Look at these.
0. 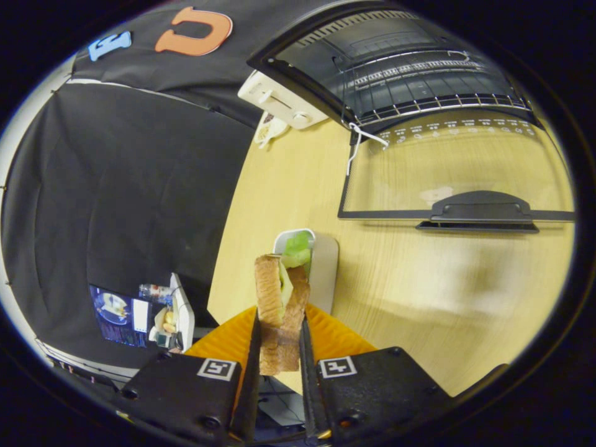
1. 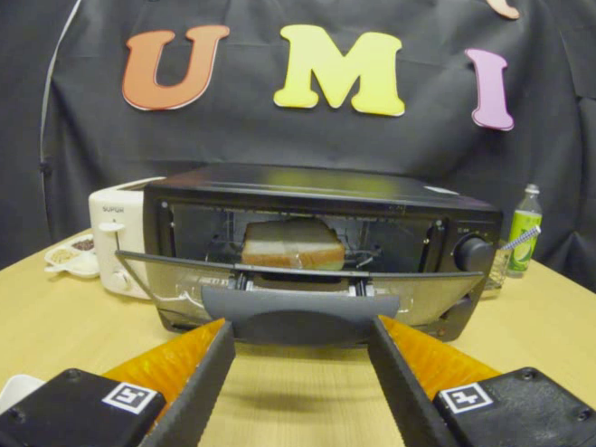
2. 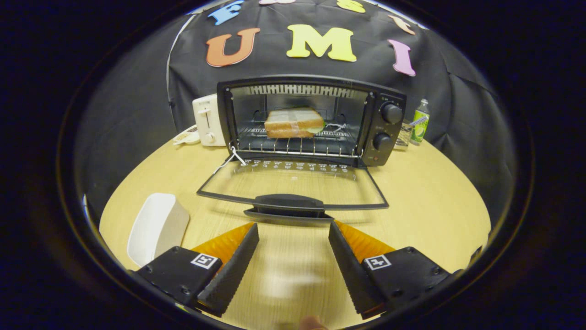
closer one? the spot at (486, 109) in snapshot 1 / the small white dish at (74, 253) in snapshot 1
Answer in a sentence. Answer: The small white dish at (74, 253) in snapshot 1 is closest.
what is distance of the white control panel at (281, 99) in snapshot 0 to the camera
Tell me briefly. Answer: About 27.9 cm from the camera.
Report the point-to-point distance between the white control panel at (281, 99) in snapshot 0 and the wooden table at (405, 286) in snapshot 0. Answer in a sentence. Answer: The distance is about 35.3 cm.
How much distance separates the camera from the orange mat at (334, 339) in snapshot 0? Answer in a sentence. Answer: It's about 9.0 cm away.
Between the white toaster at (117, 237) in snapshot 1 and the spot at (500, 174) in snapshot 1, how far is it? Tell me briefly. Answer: ~93.3 cm
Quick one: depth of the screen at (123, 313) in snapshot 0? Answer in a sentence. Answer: It's 60.3 cm away.
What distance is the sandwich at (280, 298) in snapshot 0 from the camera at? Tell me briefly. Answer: 11.4 cm, roughly.
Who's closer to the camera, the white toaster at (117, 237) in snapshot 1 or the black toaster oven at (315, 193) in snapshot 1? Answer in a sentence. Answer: I'd say the black toaster oven.
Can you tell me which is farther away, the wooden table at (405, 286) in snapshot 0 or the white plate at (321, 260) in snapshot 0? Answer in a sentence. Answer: The white plate sits farther back.
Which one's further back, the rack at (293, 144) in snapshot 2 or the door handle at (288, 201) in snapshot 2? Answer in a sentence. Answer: That would be the rack.
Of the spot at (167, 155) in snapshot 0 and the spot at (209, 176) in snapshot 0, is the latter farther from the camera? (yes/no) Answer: yes
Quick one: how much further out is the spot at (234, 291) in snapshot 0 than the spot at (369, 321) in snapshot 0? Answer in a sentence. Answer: The spot at (234, 291) in snapshot 0 is 24.4 cm farther back.
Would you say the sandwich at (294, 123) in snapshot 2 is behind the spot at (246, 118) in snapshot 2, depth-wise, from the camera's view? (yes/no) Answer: no
